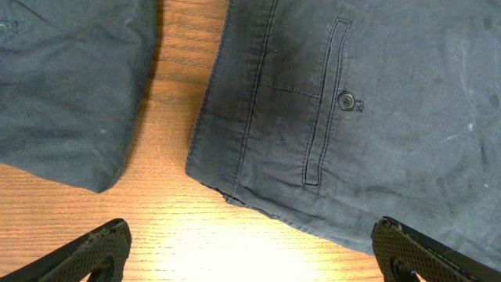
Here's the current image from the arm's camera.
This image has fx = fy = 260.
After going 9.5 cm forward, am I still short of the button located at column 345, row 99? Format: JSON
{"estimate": true}
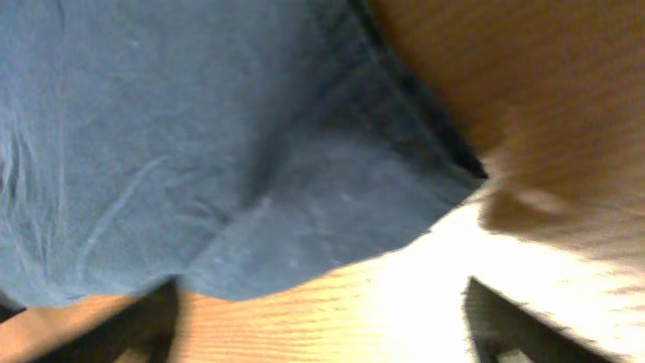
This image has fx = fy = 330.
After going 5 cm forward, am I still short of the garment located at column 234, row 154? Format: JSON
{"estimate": true}
